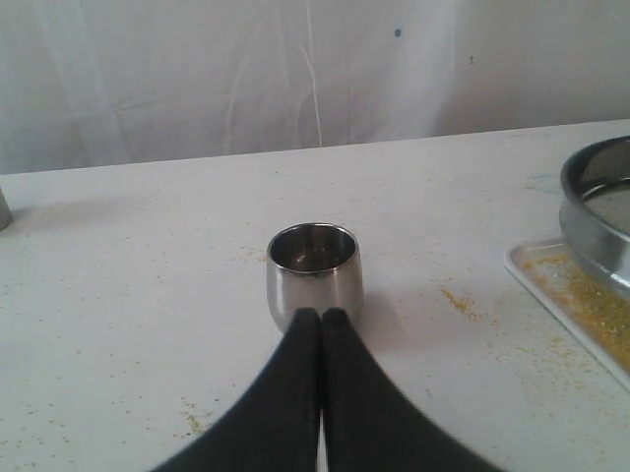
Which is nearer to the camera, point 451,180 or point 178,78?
point 451,180

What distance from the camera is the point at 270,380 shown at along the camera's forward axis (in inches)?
3.29

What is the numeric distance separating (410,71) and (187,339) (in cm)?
54.0

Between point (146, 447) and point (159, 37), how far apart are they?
22.88 inches

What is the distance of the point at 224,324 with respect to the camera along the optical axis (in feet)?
1.295

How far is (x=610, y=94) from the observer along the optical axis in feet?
2.518

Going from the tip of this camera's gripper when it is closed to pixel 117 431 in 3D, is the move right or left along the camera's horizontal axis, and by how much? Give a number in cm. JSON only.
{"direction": "left", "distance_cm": 12.5}

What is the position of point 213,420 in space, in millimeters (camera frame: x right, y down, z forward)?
(-64, 132, 312)

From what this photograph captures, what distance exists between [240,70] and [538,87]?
0.460m

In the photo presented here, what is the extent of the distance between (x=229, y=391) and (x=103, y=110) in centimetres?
57.0

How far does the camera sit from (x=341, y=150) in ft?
2.320

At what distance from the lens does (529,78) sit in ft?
2.461

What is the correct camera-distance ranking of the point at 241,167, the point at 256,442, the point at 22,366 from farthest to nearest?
1. the point at 241,167
2. the point at 22,366
3. the point at 256,442

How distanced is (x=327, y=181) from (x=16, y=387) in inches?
15.49

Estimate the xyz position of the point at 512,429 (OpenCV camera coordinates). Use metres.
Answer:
(0.120, 0.130, 0.295)

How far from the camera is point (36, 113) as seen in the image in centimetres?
74.7

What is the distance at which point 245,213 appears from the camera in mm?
563

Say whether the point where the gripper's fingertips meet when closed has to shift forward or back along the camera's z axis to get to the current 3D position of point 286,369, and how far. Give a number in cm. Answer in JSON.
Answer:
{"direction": "back", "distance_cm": 3.3}

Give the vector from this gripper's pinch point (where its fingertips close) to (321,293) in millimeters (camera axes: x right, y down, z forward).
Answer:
(4, 23, 214)

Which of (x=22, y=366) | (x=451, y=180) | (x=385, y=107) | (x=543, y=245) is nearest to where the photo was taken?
(x=22, y=366)

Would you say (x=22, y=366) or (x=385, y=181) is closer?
(x=22, y=366)

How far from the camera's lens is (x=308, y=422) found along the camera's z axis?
7.1cm

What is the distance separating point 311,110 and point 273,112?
61mm

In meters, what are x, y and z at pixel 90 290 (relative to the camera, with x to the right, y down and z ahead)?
(-0.205, 0.070, 0.449)

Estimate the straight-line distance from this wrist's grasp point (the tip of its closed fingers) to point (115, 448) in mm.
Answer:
243

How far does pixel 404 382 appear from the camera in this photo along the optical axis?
0.332 m
